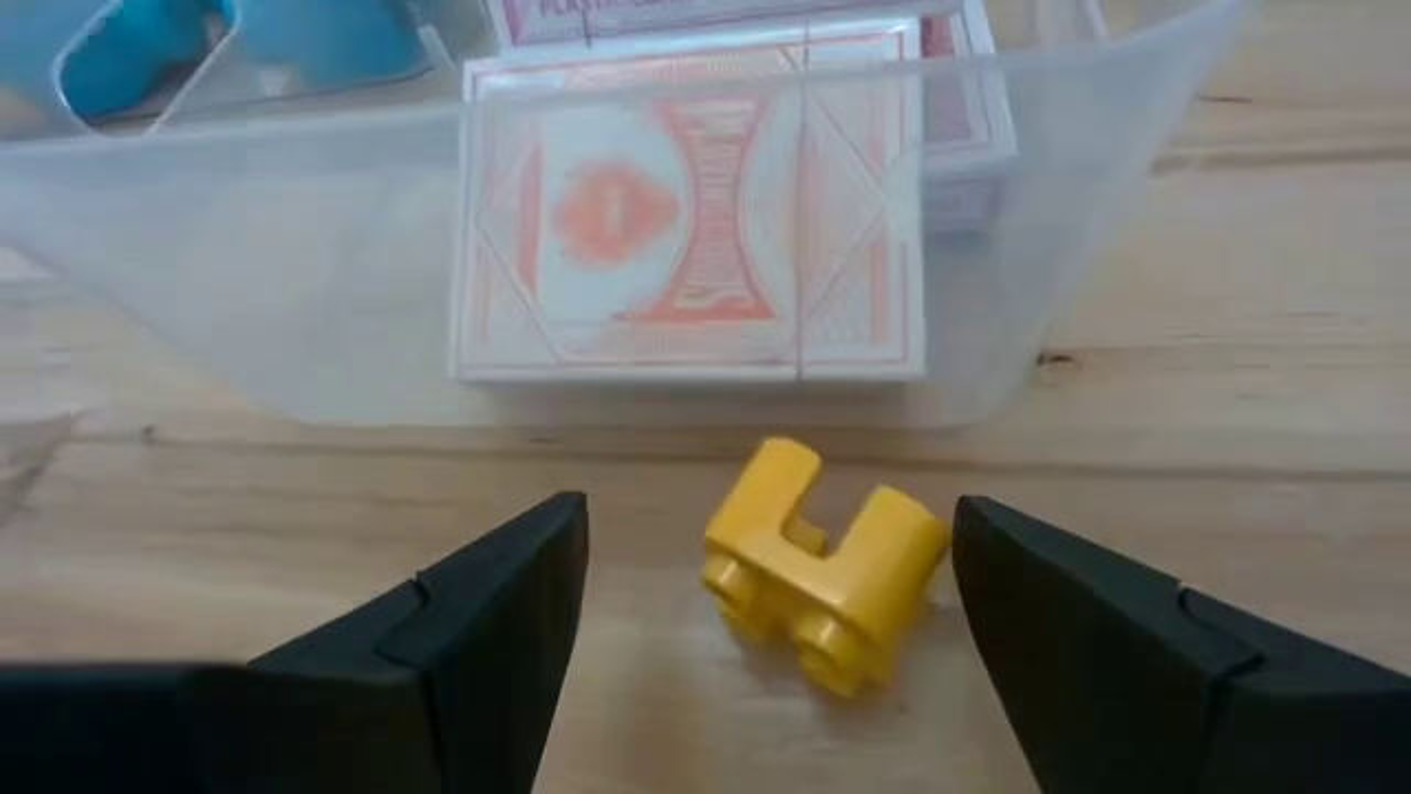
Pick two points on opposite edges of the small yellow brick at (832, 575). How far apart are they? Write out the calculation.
Actual span ≈ 3.1 cm
Opposite edges: (713, 516), (915, 617)
Span in the image = √((915 − 713)² + (617 − 516)²) = 226 px
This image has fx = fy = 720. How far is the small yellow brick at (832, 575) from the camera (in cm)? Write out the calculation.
Depth = focal length × actual span ÷ span in the image = 720 × 3.1 ÷ 226 = 9.9 cm
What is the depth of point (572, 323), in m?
0.136
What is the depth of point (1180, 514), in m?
0.122
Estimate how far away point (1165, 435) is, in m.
0.131
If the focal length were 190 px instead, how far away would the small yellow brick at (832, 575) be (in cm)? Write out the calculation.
Depth = focal length × actual span ÷ span in the image = 190 × 3.1 ÷ 226 = 2.6 cm
